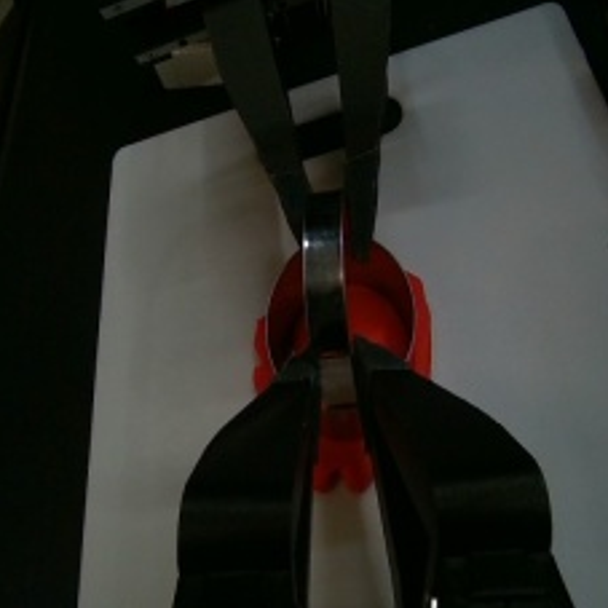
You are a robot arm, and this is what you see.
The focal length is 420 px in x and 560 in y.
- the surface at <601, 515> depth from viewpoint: 151 millimeters
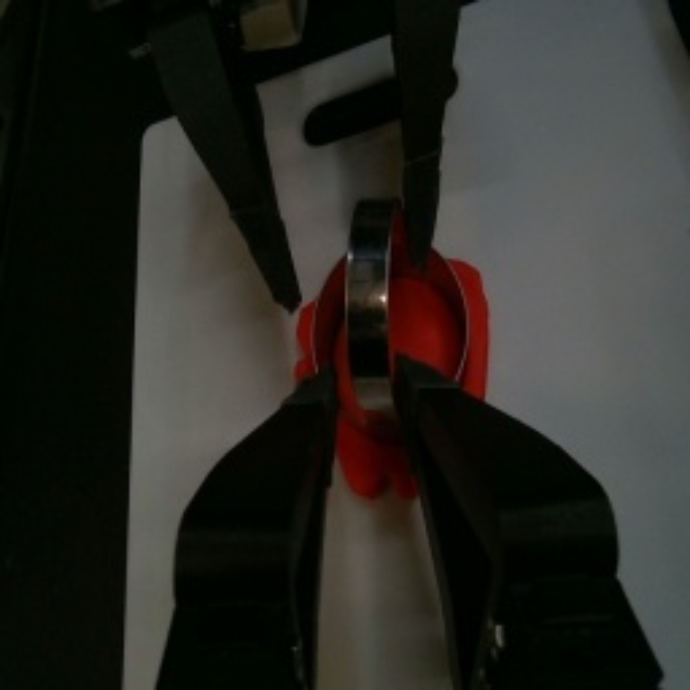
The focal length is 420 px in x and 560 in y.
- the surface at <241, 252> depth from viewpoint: 215 millimeters
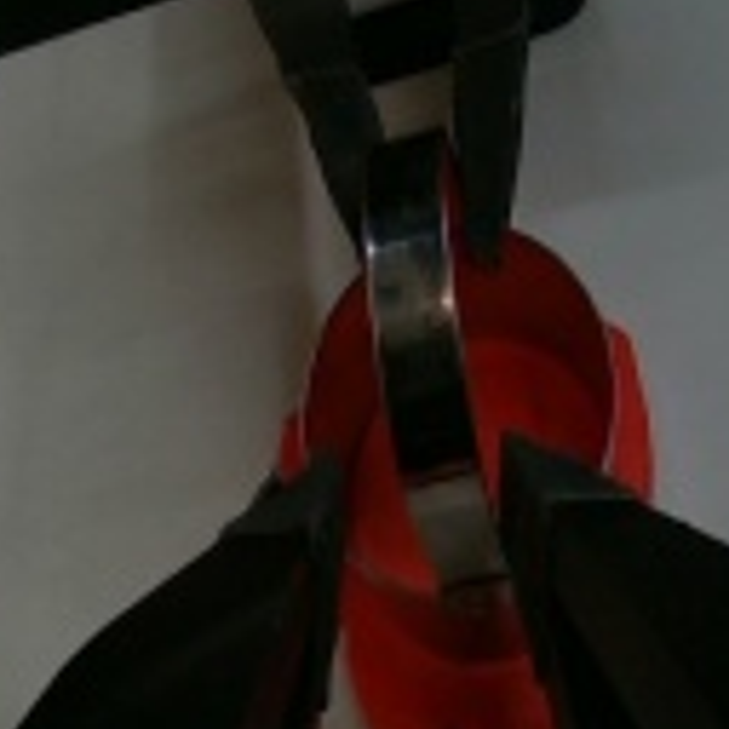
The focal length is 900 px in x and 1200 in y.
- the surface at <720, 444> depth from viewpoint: 194 millimeters
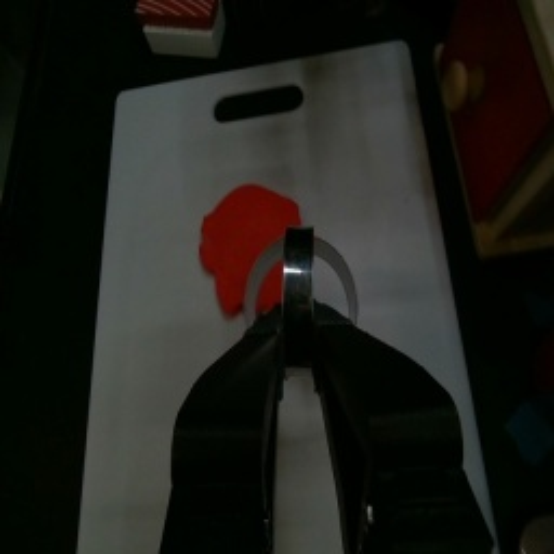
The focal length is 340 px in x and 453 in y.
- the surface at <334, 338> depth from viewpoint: 105 millimeters
